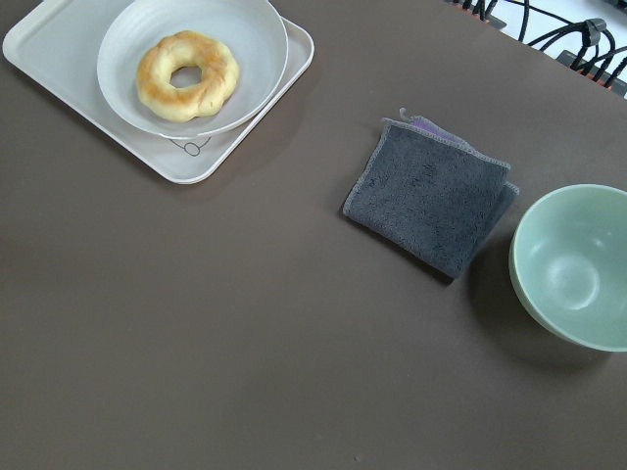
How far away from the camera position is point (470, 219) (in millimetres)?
415

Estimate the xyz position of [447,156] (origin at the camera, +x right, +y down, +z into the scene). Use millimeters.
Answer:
(128, -75, 437)

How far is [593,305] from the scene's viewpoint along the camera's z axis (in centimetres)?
38.3

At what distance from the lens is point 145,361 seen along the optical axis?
15.51 inches

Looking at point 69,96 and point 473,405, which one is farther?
point 69,96

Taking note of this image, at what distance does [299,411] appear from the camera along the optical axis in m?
0.38

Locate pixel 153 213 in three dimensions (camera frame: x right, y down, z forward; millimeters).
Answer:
(-157, -19, 440)

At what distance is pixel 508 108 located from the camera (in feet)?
1.51

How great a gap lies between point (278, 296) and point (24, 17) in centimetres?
43.9

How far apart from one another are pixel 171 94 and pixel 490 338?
0.37 m

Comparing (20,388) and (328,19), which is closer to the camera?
(20,388)

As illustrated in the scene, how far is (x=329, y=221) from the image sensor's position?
0.43 m

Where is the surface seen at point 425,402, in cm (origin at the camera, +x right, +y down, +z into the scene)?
(9.2, 14.0, 37.4)

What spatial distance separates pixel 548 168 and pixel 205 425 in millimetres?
391

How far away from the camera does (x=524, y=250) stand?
380mm

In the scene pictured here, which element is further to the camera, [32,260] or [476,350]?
[32,260]

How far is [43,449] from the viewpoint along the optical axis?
0.37 meters

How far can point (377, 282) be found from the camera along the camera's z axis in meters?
0.41

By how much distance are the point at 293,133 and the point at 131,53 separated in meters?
0.21

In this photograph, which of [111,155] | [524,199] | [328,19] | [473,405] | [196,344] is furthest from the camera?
[328,19]

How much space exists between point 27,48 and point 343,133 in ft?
1.24

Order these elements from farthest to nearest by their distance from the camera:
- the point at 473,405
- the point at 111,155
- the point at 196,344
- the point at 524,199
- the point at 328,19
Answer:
the point at 328,19, the point at 111,155, the point at 524,199, the point at 196,344, the point at 473,405

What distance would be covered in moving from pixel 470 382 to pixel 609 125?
0.960 ft
